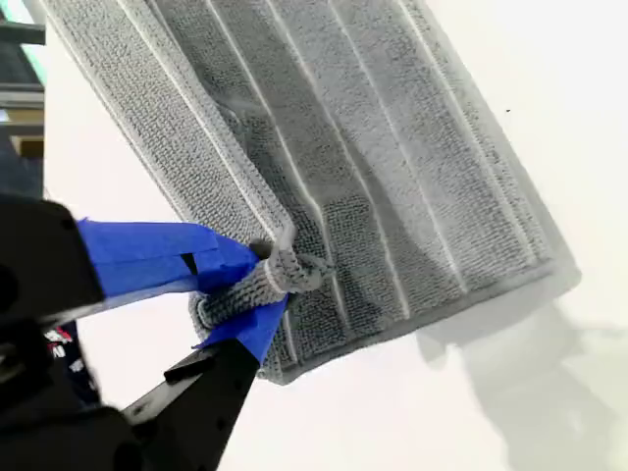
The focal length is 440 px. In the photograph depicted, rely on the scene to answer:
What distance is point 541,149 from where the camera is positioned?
0.156 m
